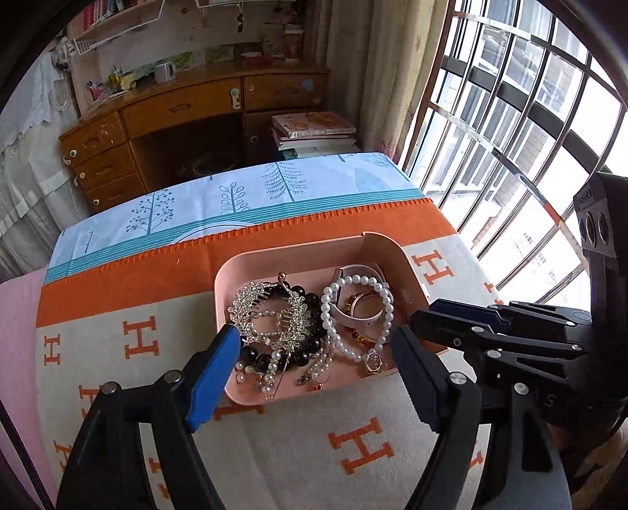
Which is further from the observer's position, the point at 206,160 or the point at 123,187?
the point at 206,160

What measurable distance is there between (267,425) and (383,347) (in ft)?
0.416

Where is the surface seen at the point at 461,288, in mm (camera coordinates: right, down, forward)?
(186, 28, 260)

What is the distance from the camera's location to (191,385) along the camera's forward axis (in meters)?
0.067

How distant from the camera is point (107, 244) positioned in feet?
0.840

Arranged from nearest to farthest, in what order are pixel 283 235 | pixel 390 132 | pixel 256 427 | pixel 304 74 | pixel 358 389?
pixel 256 427, pixel 358 389, pixel 283 235, pixel 390 132, pixel 304 74

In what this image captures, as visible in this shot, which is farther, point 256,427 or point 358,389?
point 358,389

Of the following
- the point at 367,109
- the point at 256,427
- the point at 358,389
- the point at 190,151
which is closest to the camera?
the point at 256,427

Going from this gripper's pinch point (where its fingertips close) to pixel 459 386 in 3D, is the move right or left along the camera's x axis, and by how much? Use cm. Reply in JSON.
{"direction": "right", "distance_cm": 5.0}

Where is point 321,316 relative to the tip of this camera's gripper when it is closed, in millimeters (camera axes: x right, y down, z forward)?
(8, 8, 71)

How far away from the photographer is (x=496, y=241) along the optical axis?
552 millimetres

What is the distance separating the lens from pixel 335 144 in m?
0.731

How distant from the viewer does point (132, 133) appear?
0.646 metres

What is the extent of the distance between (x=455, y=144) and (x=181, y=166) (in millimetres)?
1262

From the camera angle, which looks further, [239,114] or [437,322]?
[239,114]

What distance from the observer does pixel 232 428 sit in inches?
6.40

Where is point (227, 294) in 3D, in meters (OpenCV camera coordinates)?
(-0.076, 0.025, 0.207)

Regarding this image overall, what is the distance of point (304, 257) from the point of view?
0.234 metres

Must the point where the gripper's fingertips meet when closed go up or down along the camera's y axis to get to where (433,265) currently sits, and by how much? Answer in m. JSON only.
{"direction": "up", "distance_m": 0.035}

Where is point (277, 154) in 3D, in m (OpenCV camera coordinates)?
(-0.121, -0.389, 0.770)

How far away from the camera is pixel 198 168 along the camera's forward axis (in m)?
1.060

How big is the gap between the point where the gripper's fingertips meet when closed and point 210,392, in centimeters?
6.8

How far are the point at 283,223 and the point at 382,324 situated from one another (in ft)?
0.546

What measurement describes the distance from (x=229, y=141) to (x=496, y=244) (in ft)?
4.079

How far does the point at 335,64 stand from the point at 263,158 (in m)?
0.519

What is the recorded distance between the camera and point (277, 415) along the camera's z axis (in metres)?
0.174

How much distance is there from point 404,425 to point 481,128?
0.741m
